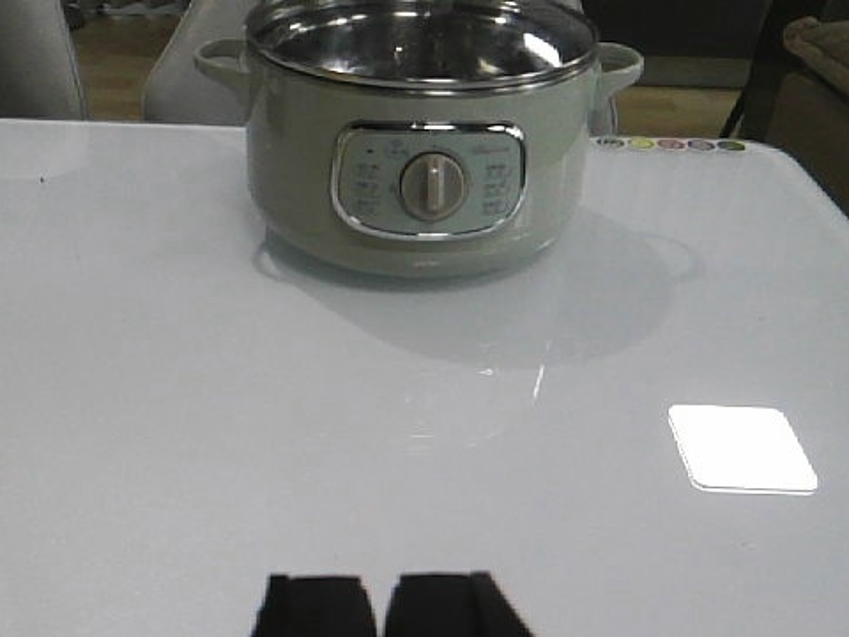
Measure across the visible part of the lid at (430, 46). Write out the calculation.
Physical size ≈ 22.5 cm
Edges: (252, 46), (595, 46)
Size in pixels = 595 − 252 = 343 px
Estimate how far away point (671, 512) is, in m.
0.43
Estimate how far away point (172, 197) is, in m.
0.71
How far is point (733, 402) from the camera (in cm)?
50.9
